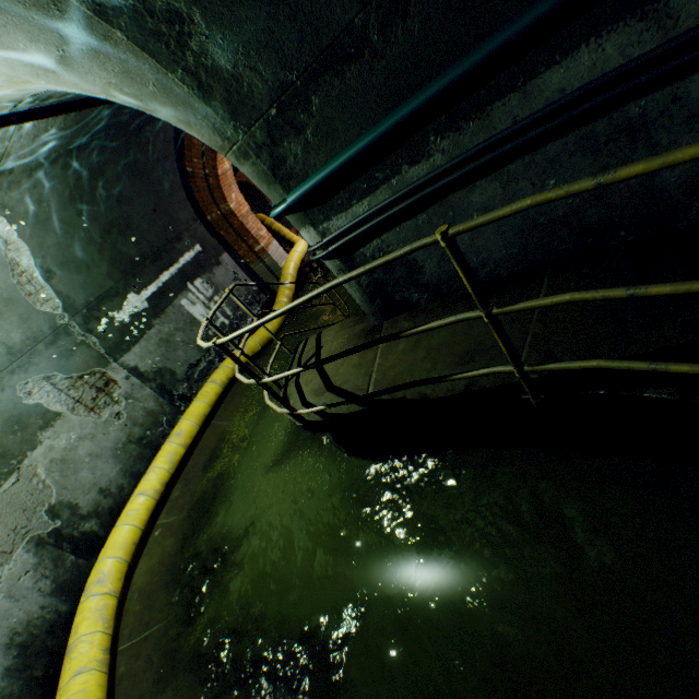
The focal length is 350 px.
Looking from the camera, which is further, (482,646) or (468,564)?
(468,564)

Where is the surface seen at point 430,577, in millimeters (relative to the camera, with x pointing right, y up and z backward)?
(646, -1807, -2773)

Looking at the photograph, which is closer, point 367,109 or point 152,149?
point 367,109

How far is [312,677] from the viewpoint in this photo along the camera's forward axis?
278 cm

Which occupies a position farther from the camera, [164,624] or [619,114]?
[164,624]

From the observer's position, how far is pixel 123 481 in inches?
216

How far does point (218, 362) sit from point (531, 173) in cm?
695

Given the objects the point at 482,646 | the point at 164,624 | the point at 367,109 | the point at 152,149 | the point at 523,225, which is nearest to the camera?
the point at 482,646

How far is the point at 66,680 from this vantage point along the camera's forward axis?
324 centimetres

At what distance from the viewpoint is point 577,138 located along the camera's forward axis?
2291mm

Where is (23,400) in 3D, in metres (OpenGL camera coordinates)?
(-4.51, -0.70, -4.83)

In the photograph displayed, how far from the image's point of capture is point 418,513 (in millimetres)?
3217

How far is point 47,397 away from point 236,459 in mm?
2850

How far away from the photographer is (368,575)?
3.10 meters

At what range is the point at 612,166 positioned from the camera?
233 centimetres

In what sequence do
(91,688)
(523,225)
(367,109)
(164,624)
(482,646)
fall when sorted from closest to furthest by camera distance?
(482,646) → (367,109) → (523,225) → (91,688) → (164,624)

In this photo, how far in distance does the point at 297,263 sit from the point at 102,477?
652 centimetres

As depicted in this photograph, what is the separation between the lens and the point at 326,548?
3.57 meters

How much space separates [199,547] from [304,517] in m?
1.70

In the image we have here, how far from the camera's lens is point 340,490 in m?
4.01

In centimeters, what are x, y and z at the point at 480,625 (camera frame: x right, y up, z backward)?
(89, -187, -237)

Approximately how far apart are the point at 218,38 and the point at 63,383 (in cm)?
529

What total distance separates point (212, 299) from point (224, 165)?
129 inches
